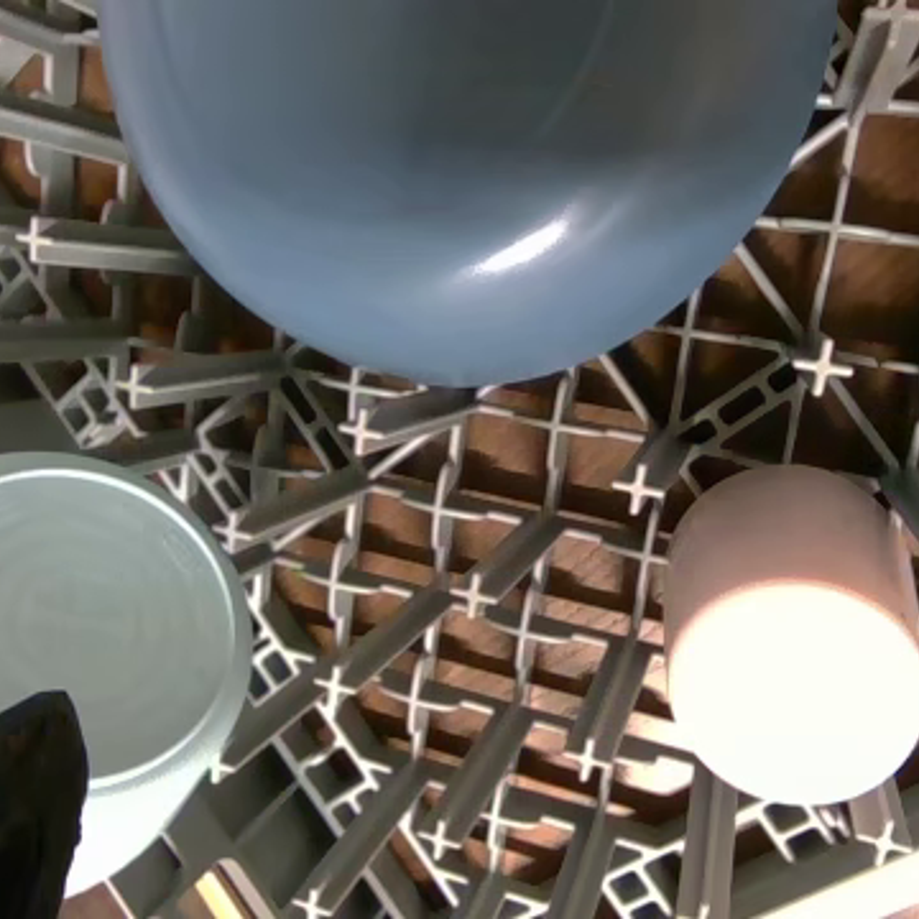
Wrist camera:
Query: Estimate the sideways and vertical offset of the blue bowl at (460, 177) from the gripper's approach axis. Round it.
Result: It's 1 inch to the left and 2 inches up.
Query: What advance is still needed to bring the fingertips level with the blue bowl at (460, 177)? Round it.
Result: Around 5 inches to go.
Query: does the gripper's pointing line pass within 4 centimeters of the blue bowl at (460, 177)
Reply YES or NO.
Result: NO.
